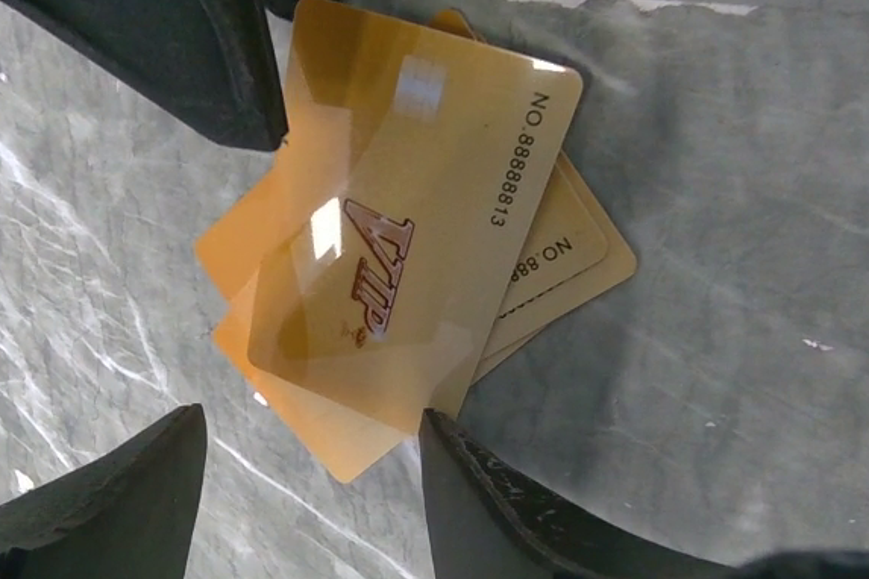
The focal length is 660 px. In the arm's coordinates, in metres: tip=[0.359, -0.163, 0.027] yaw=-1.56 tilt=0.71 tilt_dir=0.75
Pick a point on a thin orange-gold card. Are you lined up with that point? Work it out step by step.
Thin orange-gold card: at (414, 187)
Going straight down, the gripper lands at: (342, 400)
Gap right in the image ~ 0.018 m
Gap up in the image ~ 0.053 m
Image right, in the arm's axes = (cos(yaw), sin(yaw)) = (cos(-1.56), sin(-1.56)) = (0.011, -1.000)
Image up, in the arm's axes = (-sin(yaw), cos(yaw)) = (1.000, 0.011)
Move = gap right * image right + gap up * image up = 0.018 * (0.011, -1.000) + 0.053 * (1.000, 0.011) = (0.053, -0.017) m
Target = tip + move = (0.359, -0.163) + (0.053, -0.017) = (0.412, -0.180) m
Distance to move = sqrt(0.053**2 + (-0.017)**2) = 0.056 m
Lined up (within 0.02 m)? 0.056 >= 0.02, so no
